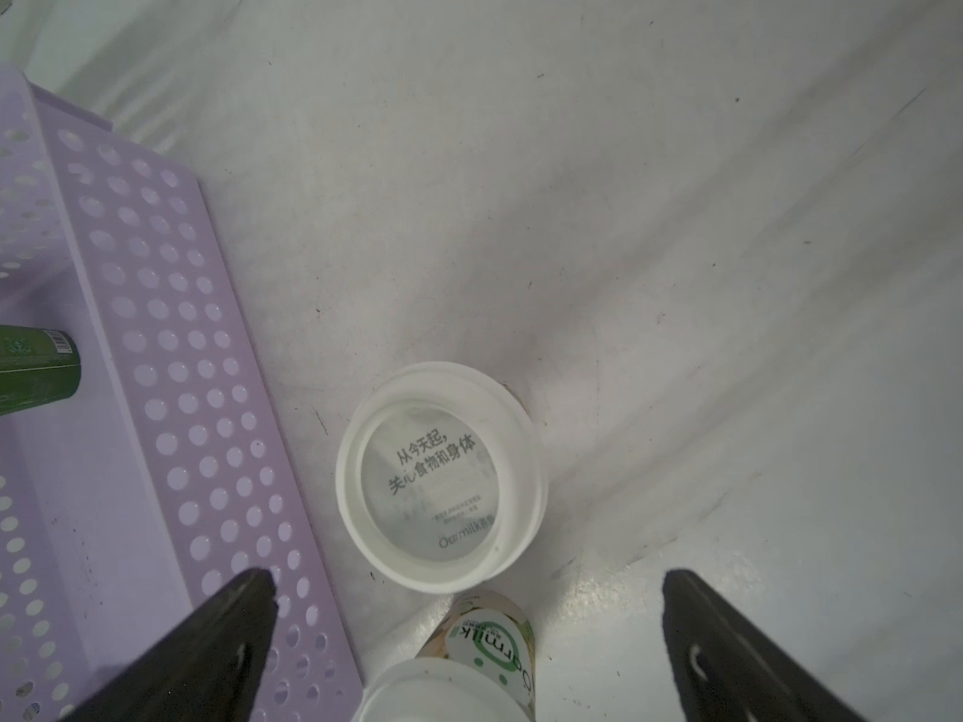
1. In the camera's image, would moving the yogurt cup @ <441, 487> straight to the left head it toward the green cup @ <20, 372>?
yes
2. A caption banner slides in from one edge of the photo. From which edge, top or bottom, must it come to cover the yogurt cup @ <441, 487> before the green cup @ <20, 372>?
bottom
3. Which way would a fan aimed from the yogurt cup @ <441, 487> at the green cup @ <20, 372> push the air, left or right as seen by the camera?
left
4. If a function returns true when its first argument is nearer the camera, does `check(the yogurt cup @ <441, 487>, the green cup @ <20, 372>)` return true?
yes
